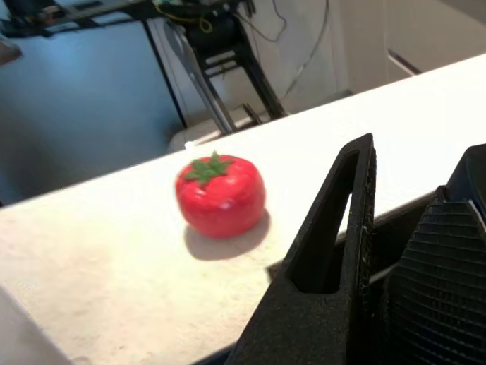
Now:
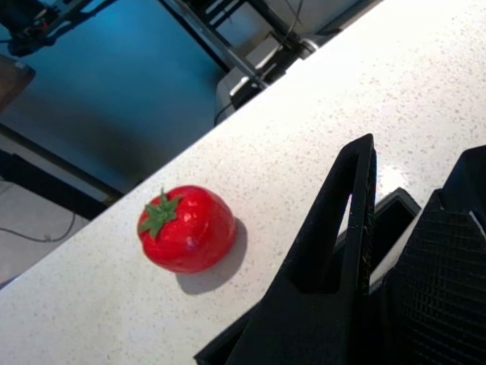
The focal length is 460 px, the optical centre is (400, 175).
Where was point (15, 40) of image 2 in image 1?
[11, 22]
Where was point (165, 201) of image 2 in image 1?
[213, 161]
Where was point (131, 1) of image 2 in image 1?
[123, 35]
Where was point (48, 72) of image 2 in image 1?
[6, 73]
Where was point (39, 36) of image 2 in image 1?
[39, 26]
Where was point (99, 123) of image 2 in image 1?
[29, 137]
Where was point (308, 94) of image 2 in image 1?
[341, 126]
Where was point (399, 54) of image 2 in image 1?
[427, 115]
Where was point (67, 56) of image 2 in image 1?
[31, 61]
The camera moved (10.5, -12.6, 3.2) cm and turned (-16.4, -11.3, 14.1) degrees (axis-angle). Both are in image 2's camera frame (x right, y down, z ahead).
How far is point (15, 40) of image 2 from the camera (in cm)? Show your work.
Same point in image 1: (11, 22)
Lens distortion: small
With the camera's turn undone = (11, 22) rotated by (16.4, 11.3, -14.1) degrees = (77, -15)
Shift in x = 77 - 15 = 62 px
Pixels from centre = 77 - 400 = -323 px
Depth = (focal length * move right - pixels from centre * move ahead) / shift = (460 * 10.5 - (-323) * 3.2) / 62 = (4830 - (-1033.6)) / 62 = 5863.6 / 62 = 94.6 cm
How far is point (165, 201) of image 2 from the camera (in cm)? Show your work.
Same point in image 1: (213, 161)
Lens distortion: small
With the camera's turn undone = (213, 161) rotated by (16.4, 11.3, -14.1) degrees = (293, 65)
Shift in y = 65 - 201 = -136 px
Pixels from centre = 65 - 175 = -110 px
Depth = (focal length * move down - pixels from centre * move ahead) / shift = (460 * (-12.6) - (-110) * 3.2) / (-136) = (-5796 - (-352)) / (-136) = -5444 / (-136) = 40.0 cm
